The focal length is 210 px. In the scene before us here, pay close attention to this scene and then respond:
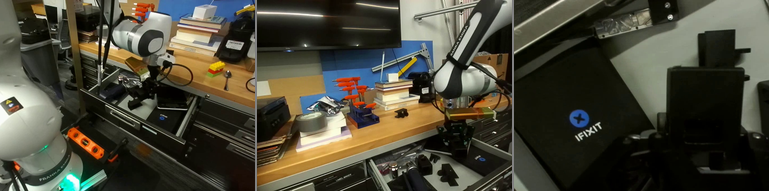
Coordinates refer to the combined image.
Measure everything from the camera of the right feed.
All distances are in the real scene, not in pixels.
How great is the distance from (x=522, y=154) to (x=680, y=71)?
8.87 inches

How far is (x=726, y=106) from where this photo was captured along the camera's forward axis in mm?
129

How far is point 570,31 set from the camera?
0.244 metres

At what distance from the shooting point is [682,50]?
0.243 m

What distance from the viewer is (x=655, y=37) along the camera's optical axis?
0.242 meters

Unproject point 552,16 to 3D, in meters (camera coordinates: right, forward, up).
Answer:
(-0.073, 0.176, 0.065)

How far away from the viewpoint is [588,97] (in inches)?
9.12

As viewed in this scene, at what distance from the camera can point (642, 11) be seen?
0.229m

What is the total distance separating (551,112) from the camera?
9.24 inches

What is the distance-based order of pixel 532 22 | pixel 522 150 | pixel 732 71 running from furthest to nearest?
pixel 522 150 → pixel 532 22 → pixel 732 71

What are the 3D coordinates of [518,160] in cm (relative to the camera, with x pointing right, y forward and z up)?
(-14.1, 24.8, -7.5)

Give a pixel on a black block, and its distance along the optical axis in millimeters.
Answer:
(705, 99), 130 millimeters

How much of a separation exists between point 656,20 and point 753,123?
17.7 cm

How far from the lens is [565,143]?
9.59 inches

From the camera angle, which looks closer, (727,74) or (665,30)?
(727,74)

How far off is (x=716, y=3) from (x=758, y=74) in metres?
0.099

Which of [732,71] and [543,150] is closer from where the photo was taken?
[732,71]

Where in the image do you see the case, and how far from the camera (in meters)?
(570,99), 0.231 meters

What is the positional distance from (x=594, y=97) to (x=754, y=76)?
19.3cm
